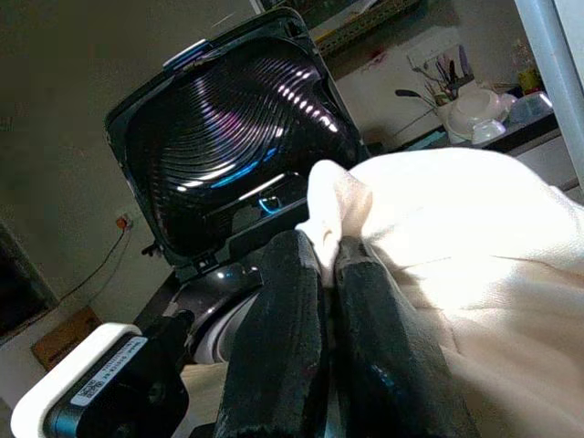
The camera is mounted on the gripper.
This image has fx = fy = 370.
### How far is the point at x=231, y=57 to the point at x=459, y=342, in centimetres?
69.2 cm.

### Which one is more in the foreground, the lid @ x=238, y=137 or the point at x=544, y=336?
The point at x=544, y=336.

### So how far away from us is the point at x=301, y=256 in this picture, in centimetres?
7.9 cm.

